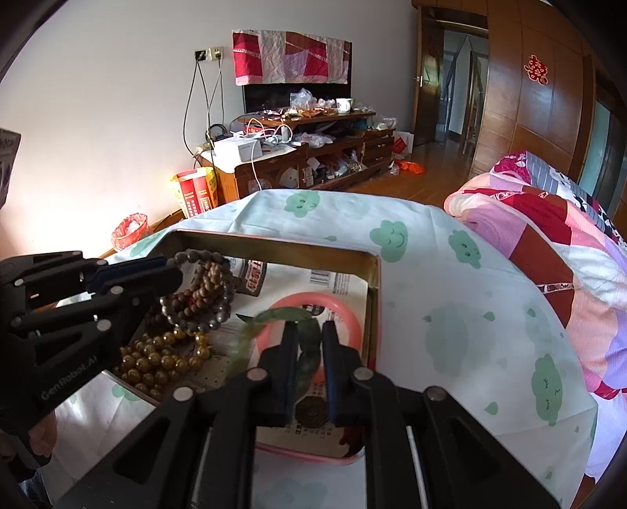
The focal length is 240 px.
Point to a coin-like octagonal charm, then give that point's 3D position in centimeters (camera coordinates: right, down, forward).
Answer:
(312, 413), at (0.4, 9.5, 13.5)

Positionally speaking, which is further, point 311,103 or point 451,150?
point 451,150

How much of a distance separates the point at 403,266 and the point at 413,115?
120.69 inches

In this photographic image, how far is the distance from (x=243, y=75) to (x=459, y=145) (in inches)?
156.55

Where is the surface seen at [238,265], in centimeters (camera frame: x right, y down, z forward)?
(-6.4, -0.2, 22.3)

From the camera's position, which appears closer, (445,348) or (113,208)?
(445,348)

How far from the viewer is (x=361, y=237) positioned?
0.853 feet

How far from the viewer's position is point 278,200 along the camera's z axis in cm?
30.8

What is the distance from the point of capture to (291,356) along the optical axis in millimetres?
86

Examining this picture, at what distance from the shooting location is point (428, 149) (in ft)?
8.708

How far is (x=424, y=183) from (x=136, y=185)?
2.141 metres

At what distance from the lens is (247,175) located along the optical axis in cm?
104.6

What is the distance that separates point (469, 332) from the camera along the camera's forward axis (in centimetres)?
16.9

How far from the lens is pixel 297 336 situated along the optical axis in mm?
100

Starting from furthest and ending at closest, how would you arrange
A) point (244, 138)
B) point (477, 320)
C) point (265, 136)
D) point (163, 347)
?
1. point (265, 136)
2. point (244, 138)
3. point (477, 320)
4. point (163, 347)

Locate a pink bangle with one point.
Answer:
[345, 313]

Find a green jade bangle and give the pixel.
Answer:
(274, 317)

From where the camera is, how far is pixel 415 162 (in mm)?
2177

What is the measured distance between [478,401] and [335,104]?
156.5 centimetres

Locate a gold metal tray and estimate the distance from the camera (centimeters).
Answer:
(274, 243), 19.7 centimeters

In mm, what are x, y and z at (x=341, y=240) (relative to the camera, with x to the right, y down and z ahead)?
(39, -28, 257)
